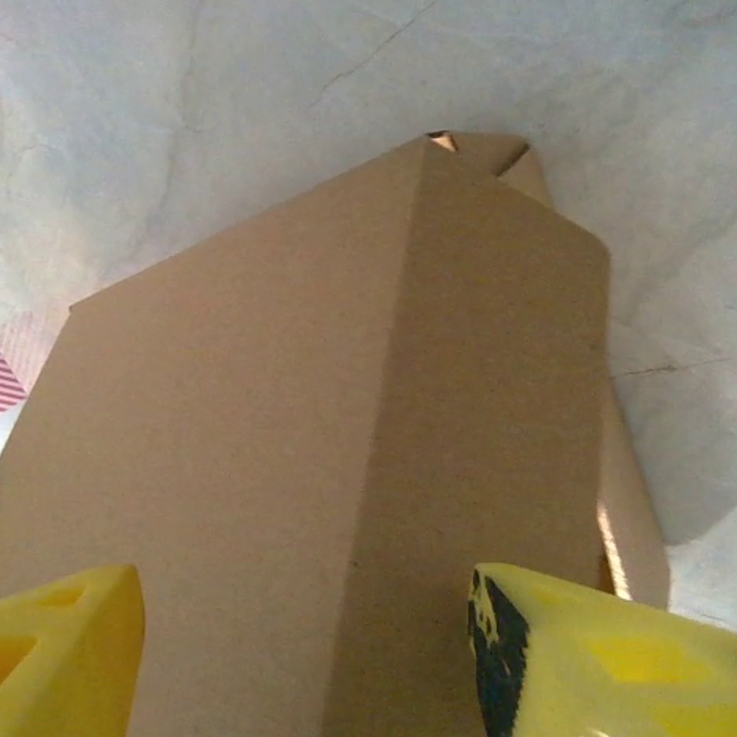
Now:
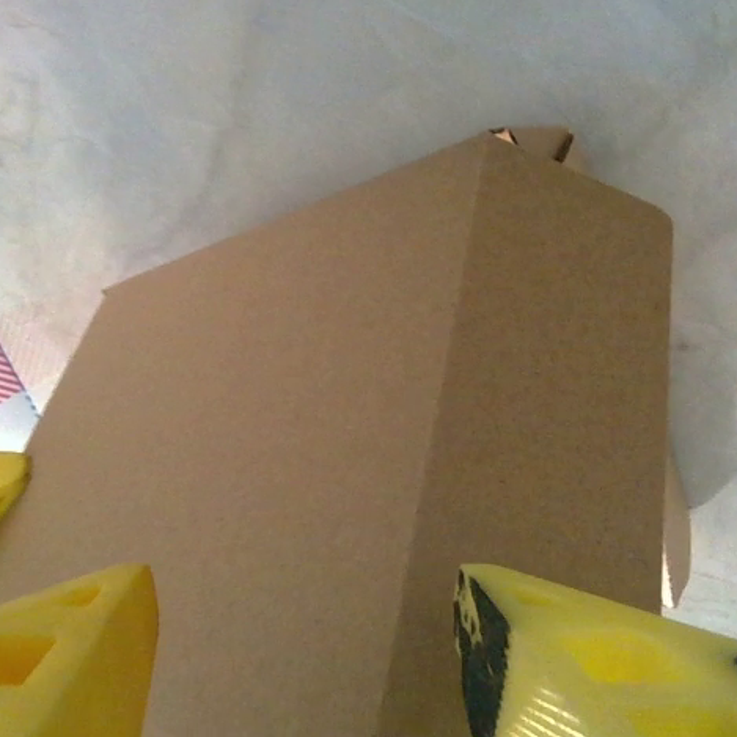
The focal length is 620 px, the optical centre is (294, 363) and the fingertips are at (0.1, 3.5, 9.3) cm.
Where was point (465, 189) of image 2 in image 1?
[402, 199]
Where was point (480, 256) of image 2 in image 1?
[415, 273]
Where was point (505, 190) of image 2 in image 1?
[441, 201]
